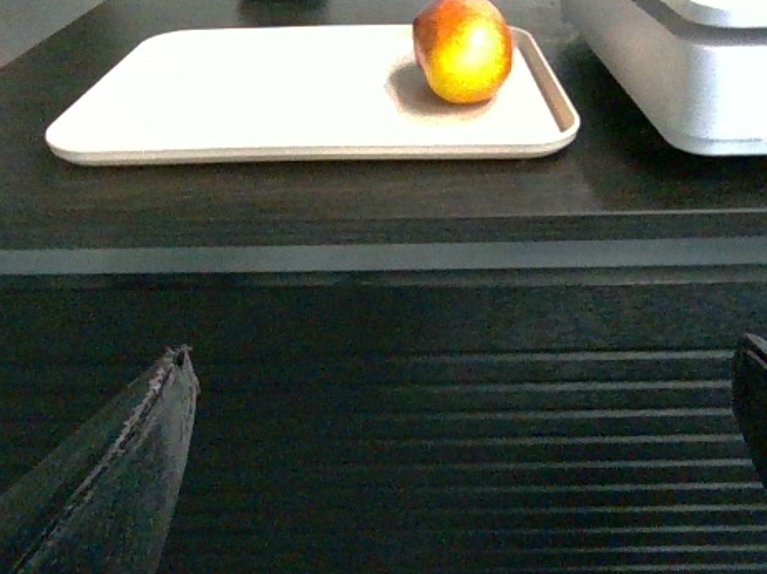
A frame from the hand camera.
The left/right displacement of the mango relative to the tool tip is 31 mm right.
